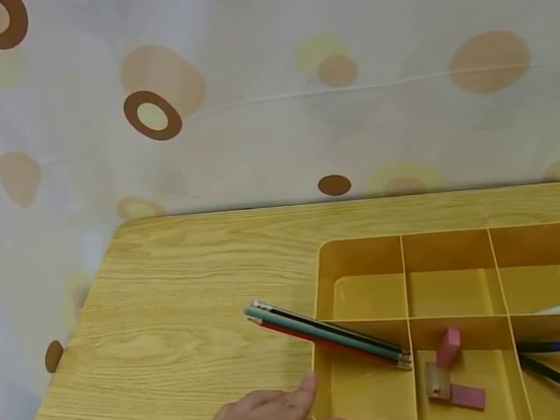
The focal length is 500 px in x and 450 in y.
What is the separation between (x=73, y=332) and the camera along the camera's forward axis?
64.4cm

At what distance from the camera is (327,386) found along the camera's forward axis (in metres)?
0.507

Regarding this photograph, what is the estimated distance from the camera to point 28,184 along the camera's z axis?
587 millimetres

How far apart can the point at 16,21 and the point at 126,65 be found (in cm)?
11.5

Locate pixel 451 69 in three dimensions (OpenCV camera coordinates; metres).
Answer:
(0.174, -0.158, 0.526)

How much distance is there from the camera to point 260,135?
625 millimetres

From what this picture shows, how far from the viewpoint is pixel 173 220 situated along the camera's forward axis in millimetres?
753

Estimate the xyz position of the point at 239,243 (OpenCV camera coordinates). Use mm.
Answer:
(-55, 51, 682)

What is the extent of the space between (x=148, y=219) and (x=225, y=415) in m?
0.430

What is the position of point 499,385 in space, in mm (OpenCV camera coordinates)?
(202, 179, 464)

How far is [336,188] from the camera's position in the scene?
2.244 feet

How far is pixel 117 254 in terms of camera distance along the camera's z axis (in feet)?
2.408

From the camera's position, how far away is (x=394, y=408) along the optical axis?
0.474 metres

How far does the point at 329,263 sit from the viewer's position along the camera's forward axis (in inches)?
21.84

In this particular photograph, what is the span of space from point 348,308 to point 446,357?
13.4 cm

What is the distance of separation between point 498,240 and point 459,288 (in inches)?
3.32

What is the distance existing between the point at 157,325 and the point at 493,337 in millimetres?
385
